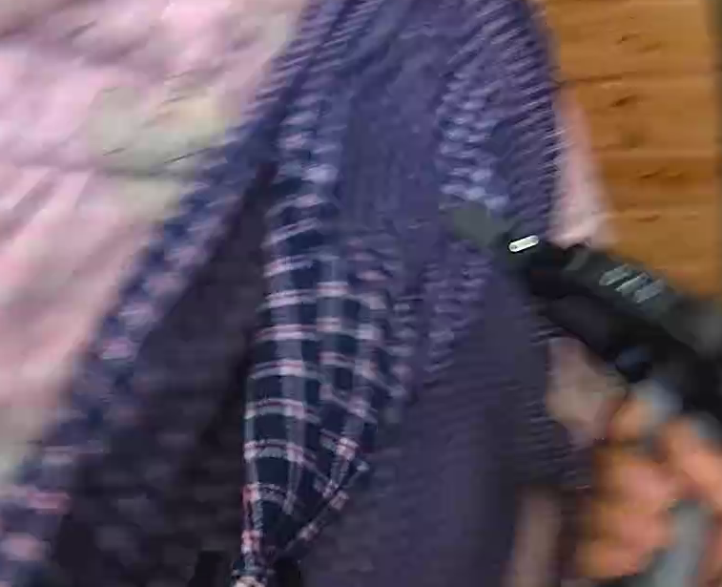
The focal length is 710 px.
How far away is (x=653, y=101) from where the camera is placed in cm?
66.0

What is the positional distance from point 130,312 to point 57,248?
0.074 ft

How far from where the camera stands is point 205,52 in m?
0.20

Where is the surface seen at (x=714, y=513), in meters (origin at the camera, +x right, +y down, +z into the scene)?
(0.165, 0.092, 0.288)

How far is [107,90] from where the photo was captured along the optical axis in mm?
165

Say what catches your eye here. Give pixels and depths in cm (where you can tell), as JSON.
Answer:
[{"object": "plaid garment", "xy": [318, 338]}, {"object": "wooden headboard", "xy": [632, 52], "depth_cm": 62.5}]

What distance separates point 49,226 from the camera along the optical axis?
146 millimetres

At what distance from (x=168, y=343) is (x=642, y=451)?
0.22 meters

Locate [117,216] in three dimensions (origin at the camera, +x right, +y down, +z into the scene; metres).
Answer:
(-0.058, -0.020, 0.166)

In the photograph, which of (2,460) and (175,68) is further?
(175,68)

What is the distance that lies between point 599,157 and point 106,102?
662 mm

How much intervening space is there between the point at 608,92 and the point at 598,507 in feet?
1.62

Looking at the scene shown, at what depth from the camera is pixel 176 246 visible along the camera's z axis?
0.17 metres

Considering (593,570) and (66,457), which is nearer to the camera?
(66,457)

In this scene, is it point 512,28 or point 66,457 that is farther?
point 512,28

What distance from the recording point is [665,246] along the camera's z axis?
80.8cm

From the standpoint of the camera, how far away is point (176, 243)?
0.577 feet

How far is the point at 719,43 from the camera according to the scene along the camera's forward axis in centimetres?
58.8
